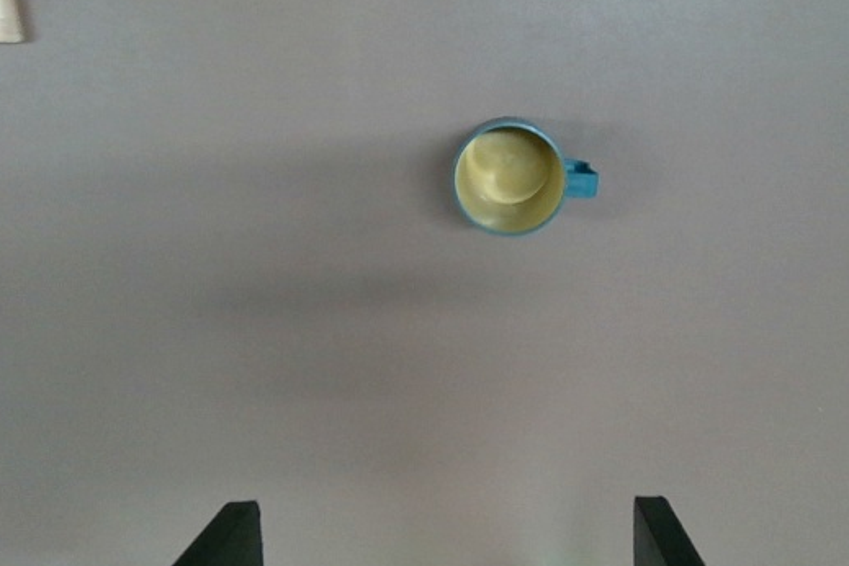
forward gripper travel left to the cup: 384 mm
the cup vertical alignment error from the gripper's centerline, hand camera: up: 101 mm
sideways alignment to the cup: right: 34 mm
